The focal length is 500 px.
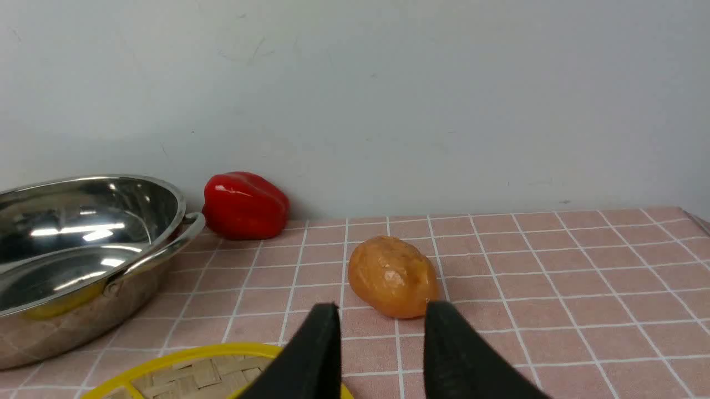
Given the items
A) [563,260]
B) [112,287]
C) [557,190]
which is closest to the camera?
[112,287]

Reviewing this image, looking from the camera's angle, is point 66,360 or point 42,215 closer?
point 66,360

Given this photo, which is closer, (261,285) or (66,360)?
(66,360)

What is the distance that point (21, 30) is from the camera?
0.516 meters

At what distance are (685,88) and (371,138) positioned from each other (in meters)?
0.344

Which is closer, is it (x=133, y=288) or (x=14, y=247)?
(x=133, y=288)

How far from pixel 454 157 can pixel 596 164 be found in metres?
0.165

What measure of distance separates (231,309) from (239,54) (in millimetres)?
264

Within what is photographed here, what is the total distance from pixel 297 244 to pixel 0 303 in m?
0.300

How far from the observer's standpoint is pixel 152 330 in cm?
45.1

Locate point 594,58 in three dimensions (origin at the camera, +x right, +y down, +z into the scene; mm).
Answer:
(240, -158, 532)

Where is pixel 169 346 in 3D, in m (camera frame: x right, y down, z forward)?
(-0.167, 0.118, 0.431)

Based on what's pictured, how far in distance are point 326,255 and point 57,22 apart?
1.198ft

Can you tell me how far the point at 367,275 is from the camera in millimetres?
427

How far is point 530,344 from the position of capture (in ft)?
1.312

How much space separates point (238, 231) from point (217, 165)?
82 mm

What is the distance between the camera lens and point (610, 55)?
530 millimetres

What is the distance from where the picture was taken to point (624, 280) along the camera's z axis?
0.467m

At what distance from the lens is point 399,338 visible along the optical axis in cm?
41.8

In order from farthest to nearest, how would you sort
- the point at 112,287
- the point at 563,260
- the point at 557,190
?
the point at 557,190, the point at 563,260, the point at 112,287

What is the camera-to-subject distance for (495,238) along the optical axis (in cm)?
55.2

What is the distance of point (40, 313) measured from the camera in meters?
0.374

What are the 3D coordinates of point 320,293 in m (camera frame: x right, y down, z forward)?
(-0.043, 0.082, 0.485)
